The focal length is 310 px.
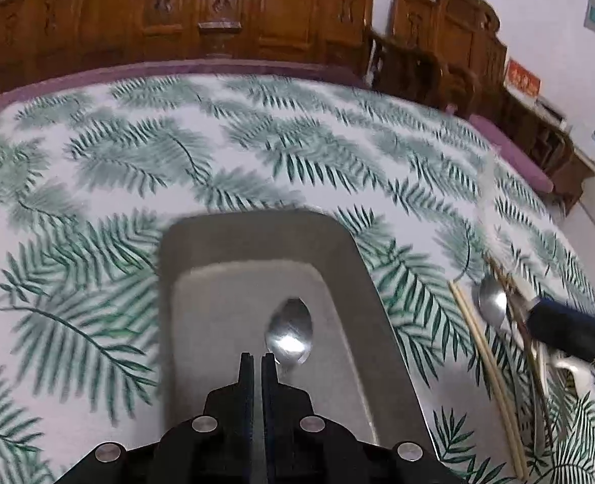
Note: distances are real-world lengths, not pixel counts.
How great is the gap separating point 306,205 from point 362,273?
12.9 centimetres

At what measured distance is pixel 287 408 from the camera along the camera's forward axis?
87mm

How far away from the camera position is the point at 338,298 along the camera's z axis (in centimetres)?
22.3

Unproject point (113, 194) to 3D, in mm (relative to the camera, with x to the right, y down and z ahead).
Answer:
(-178, -53, 266)

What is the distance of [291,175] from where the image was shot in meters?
0.335

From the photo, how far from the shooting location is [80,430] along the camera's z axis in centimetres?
12.6

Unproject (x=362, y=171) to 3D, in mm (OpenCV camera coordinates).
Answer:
(80, -88, 373)

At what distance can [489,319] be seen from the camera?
251 mm

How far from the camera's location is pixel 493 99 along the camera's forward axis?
4.245 feet

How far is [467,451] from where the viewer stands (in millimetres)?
165

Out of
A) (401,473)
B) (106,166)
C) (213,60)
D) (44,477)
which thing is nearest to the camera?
(401,473)

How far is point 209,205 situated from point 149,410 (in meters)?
0.185

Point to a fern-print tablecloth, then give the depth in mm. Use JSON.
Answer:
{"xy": [56, 225], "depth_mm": 227}

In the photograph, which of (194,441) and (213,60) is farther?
(213,60)

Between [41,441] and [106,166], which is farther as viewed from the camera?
[106,166]

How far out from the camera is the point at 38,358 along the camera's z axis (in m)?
0.146

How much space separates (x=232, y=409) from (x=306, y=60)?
1296 millimetres

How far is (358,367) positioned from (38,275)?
0.847ft
